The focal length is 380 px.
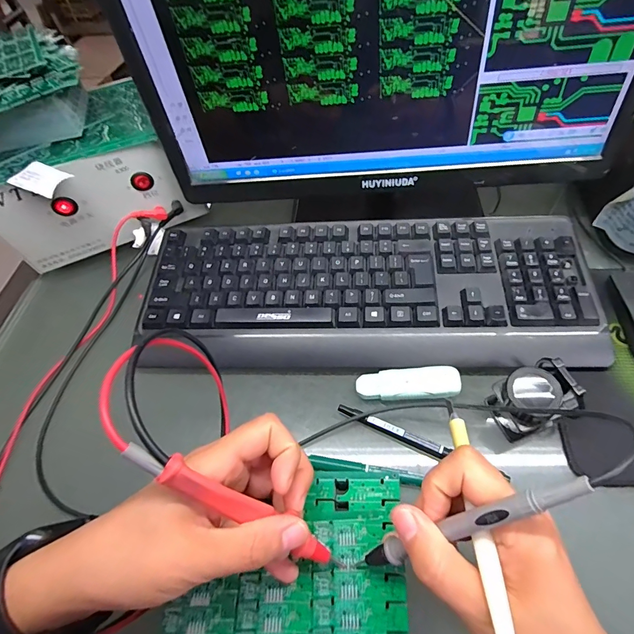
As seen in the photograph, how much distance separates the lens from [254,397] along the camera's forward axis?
35.8 centimetres

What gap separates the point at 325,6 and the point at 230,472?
0.332m

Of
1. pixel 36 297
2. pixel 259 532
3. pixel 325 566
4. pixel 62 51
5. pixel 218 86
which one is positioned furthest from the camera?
pixel 36 297

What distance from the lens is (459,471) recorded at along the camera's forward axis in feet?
0.605

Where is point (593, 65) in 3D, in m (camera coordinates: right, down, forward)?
(0.230, -0.209, 0.288)

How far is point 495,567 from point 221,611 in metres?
0.157

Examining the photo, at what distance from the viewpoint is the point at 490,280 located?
1.138 ft

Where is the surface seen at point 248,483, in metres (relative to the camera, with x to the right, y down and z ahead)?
(-0.041, 0.101, 0.238)

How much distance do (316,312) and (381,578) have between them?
20.9 centimetres

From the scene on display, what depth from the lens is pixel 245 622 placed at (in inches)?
8.80

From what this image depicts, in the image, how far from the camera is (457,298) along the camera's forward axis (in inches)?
13.49

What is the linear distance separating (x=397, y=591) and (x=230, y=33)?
413mm

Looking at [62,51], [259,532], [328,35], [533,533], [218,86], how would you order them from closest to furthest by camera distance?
[533,533] < [259,532] < [328,35] < [218,86] < [62,51]

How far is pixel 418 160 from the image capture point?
36.3cm

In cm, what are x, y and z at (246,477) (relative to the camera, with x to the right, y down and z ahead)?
(-4.1, 9.7, 23.6)

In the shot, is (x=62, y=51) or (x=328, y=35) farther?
(x=62, y=51)

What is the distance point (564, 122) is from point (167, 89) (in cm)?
35.9

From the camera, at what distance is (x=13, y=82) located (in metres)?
0.342

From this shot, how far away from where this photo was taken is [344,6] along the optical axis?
0.904ft

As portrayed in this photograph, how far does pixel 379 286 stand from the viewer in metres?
0.358

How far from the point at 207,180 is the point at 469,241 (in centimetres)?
28.1

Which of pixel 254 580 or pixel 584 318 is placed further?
pixel 584 318
